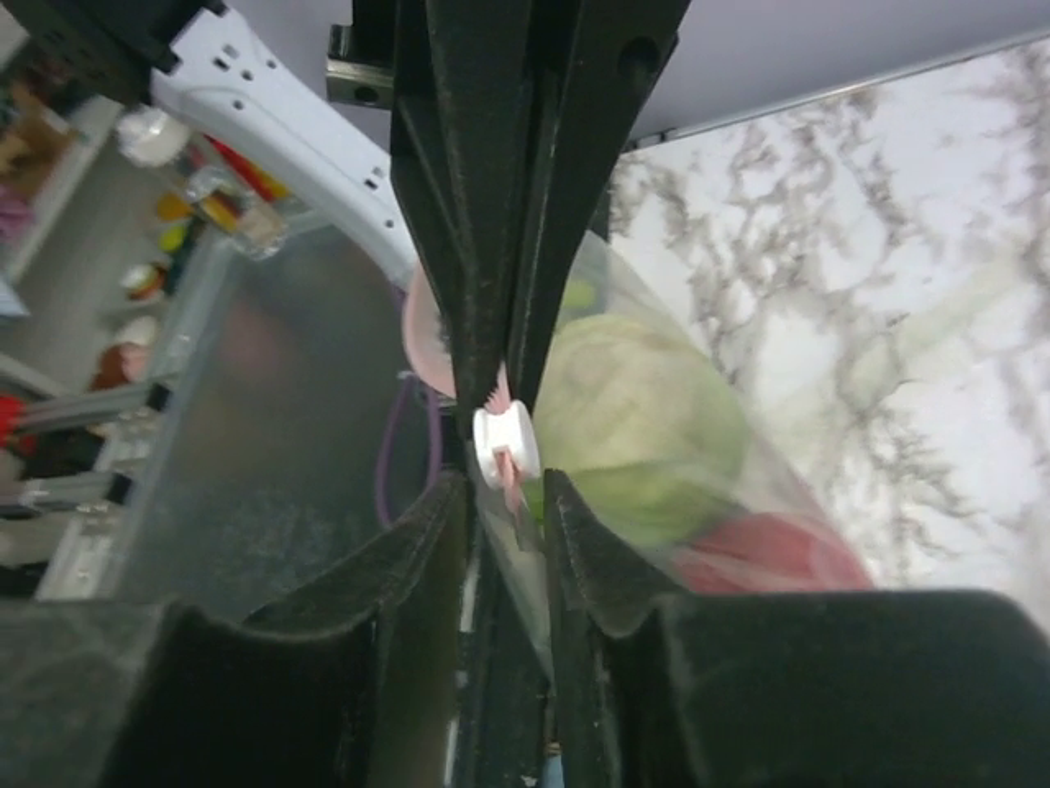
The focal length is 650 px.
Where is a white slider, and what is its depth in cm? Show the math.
Location: (504, 430)
Edge pixels: (476, 451), (534, 437)
Span in pixels = sqrt((534 - 476)^2 + (451 - 437)^2) = 60 px
Actual span: about 1.3 cm
Distance = focal length * actual span / span in pixels = 650 * 1.3 / 60 = 14.1 cm
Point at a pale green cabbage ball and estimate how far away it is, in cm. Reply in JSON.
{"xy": [635, 417], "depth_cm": 22.7}
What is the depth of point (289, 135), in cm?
39.1
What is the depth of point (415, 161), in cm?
16.3
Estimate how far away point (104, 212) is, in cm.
222.5
